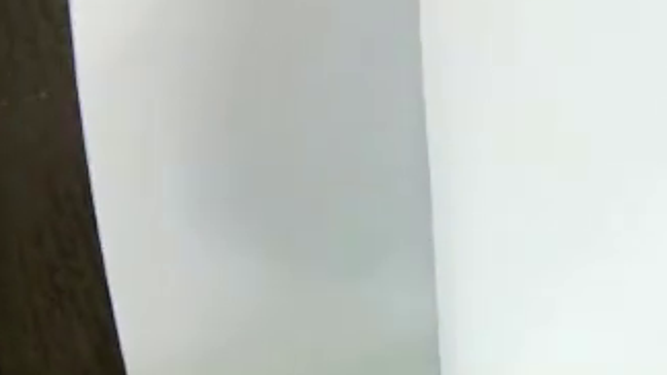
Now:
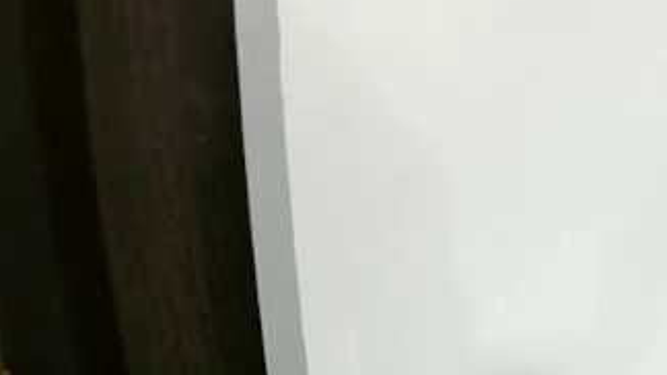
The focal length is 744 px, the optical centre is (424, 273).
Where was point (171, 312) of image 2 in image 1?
[23, 265]
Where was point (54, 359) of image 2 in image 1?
out of view
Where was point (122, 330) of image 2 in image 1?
out of view
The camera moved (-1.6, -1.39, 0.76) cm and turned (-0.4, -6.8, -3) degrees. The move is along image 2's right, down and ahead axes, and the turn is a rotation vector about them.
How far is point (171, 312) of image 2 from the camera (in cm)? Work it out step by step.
In image 1: (23, 265)
Lens distortion: too large to triangulate
Estimated depth ≈ 13.7 cm
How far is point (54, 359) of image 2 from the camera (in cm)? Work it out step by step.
In image 1: out of view, so can't triangulate
Estimated depth ≈ 13.2 cm
